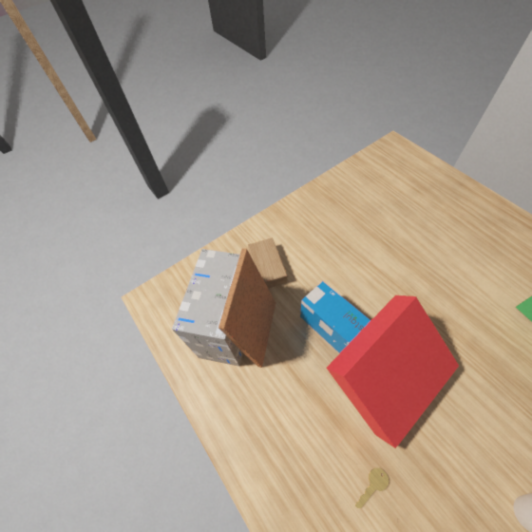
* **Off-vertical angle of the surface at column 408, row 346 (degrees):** 52
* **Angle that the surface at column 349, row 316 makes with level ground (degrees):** 0
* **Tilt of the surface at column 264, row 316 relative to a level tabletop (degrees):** 78
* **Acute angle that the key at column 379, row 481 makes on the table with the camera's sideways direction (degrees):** 41
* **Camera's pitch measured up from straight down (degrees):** 31
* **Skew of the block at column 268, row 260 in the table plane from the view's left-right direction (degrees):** 73
